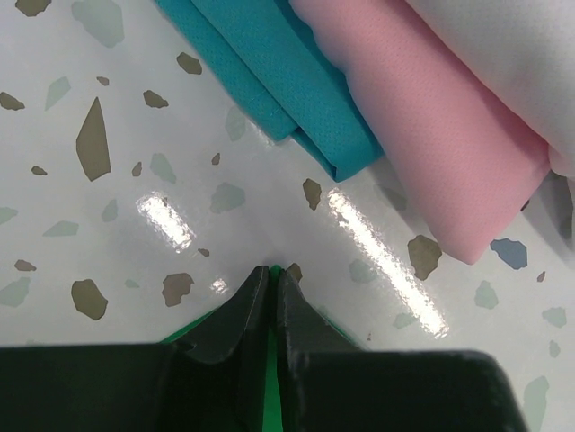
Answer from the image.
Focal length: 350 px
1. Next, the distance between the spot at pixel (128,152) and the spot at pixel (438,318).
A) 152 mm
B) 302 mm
A
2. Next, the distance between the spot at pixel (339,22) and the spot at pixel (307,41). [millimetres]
23 mm.
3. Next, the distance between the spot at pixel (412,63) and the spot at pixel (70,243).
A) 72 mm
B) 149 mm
B
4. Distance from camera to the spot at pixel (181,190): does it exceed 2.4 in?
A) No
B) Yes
B
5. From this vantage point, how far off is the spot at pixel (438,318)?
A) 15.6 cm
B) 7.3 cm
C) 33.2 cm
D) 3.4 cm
A
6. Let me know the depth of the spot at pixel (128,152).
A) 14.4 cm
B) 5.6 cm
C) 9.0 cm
A
